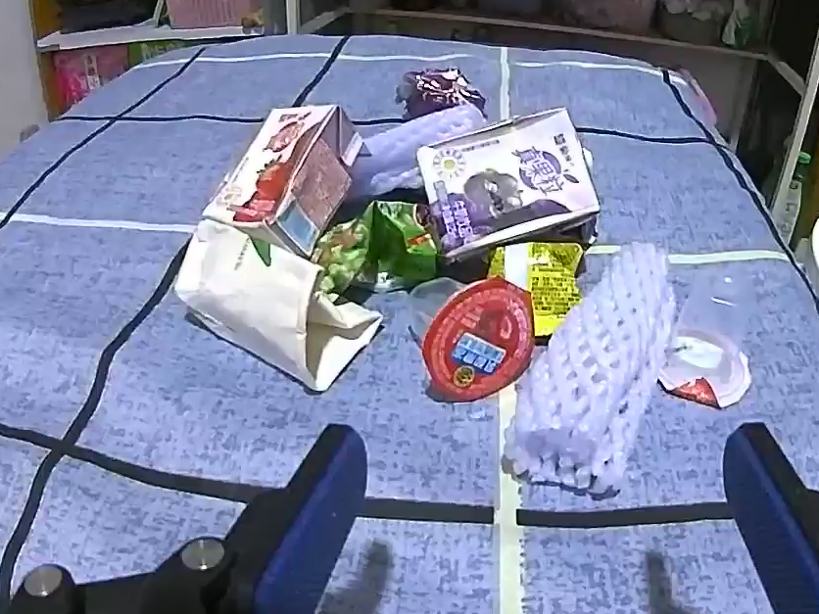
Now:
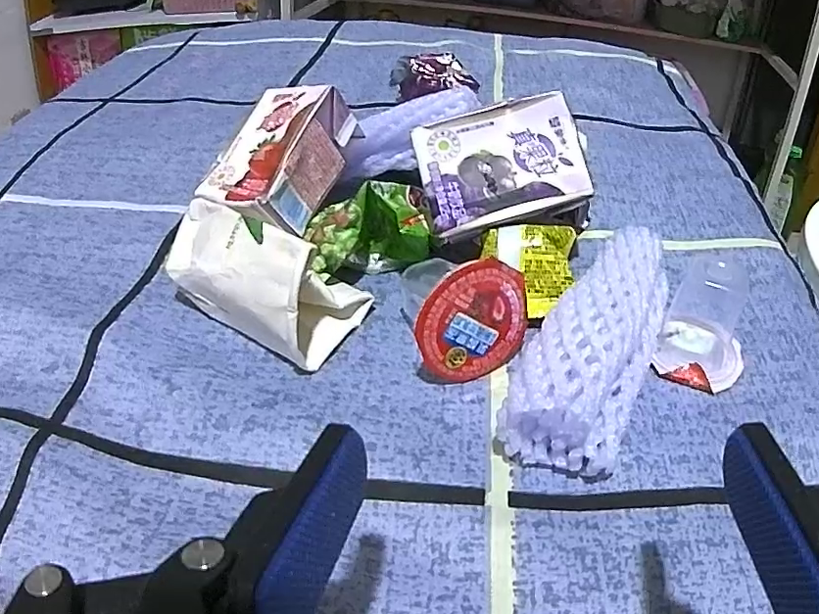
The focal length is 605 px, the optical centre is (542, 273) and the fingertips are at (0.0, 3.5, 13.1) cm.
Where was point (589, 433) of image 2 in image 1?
[596, 450]
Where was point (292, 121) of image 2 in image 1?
[298, 142]
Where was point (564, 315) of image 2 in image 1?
[571, 333]
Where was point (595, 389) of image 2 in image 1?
[602, 406]
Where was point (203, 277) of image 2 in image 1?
[212, 298]
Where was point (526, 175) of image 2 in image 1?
[532, 193]
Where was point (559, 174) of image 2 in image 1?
[565, 191]
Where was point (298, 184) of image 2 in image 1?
[305, 204]
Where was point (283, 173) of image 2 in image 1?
[290, 194]
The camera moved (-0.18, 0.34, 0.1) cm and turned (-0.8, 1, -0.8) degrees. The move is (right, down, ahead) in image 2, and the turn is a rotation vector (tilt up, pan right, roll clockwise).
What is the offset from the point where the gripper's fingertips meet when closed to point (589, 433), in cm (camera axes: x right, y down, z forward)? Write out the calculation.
In image 1: (596, 450)
Lens distortion: small
Without the rotation = (596, 450) rotated by (0.8, -1, 0.8) degrees = (583, 441)
Shift in y = 441 - 433 = 8 px, too small to triangulate
Depth: about 18.5 cm
Right of the camera = (x - centre x) * depth / focal length = (589 - 542) * 18.5 / 605 = 1.4 cm
Down from the camera = (y - centre y) * depth / focal length = (433 - 273) * 18.5 / 605 = 4.9 cm
Offset = (right, down, depth) - fingertips = (1.4, 4.9, 18.5) - (0.0, 3.5, 13.1) = (1.4, 1.4, 5.4) cm
If I closed now, would that point be between the fingertips? no
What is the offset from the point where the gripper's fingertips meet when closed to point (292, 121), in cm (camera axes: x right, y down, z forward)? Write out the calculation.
In image 1: (298, 142)
Lens distortion: too large to triangulate
Depth: about 25.6 cm
Right of the camera: about -11.5 cm
Down from the camera: about -7.0 cm
Offset = (right, down, depth) - fingertips = (-11.5, -7.0, 25.6) - (0.0, 3.5, 13.1) = (-11.5, -10.5, 12.5) cm
If I closed now, would that point be between the fingertips? no
